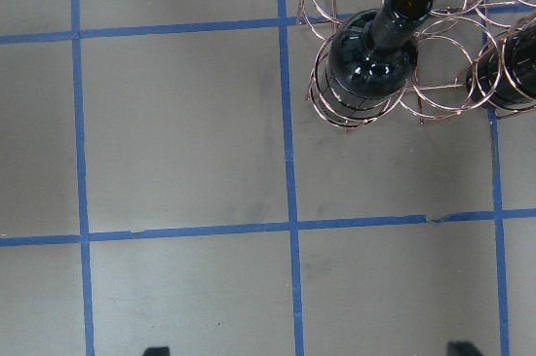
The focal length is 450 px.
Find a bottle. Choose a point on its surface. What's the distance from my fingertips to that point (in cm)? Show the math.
Where the fingertips would meet: pixel (306, 353), depth ≈ 16.0 cm
Bottle: pixel (372, 55), depth ≈ 34.2 cm
Ahead = object depth - fingertip depth = 34.2 - 16.0 = 18.2 cm
Right of the fingertips ≈ 6.3 cm
Down from the fingertips ≈ -15.8 cm
Total distance = sqrt(ahead^2 + right^2 + down^2) = sqrt(18.2^2 + 6.3^2 + (-15.8)^2) = 24.9 cm
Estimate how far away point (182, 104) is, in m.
0.523
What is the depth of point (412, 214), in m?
0.520
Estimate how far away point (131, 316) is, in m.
0.524
